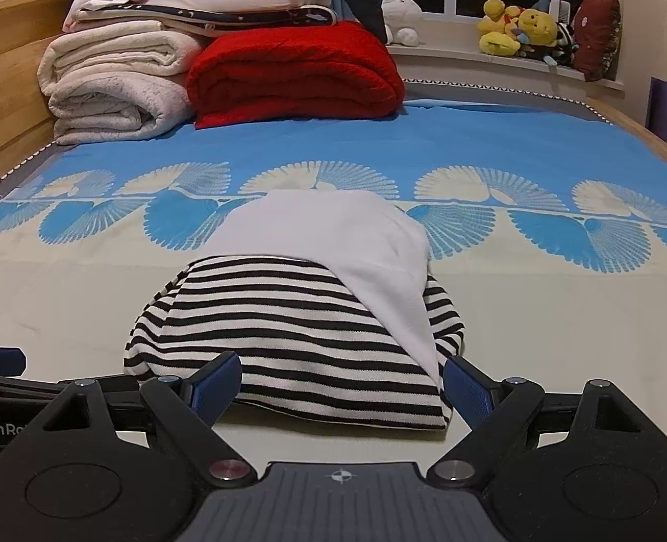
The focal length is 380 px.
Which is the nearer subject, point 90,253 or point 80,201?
point 90,253

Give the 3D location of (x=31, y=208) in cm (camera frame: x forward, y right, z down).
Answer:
(70.4, -73.3, -15.1)

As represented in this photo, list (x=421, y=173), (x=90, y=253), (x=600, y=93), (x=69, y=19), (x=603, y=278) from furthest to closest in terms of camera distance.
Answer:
(x=600, y=93) → (x=69, y=19) → (x=421, y=173) → (x=90, y=253) → (x=603, y=278)

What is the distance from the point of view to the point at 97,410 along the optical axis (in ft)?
0.229

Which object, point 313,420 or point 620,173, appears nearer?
point 313,420

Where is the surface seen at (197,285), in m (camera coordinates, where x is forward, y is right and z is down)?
(0.338, -0.125, 0.013)

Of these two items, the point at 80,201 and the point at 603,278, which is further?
the point at 80,201

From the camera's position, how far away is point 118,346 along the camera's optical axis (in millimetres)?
377

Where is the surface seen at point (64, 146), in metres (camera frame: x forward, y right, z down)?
(1.066, -0.967, -0.444)

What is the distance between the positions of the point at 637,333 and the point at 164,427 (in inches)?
19.05

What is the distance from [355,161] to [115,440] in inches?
28.42

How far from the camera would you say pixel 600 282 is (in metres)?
0.420

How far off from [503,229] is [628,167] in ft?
1.852

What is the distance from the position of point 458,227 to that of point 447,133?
439mm

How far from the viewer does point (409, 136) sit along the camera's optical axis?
33.50 inches

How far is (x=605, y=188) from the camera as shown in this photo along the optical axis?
638 mm

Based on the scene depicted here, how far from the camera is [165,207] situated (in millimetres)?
629

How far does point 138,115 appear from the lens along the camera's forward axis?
0.968m

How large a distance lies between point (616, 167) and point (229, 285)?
2.995 ft

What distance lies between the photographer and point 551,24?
3.841 feet

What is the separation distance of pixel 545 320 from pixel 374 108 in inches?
29.87

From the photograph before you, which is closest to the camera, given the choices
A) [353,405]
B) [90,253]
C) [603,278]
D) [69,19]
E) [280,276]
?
[353,405]

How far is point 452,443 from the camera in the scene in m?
0.279
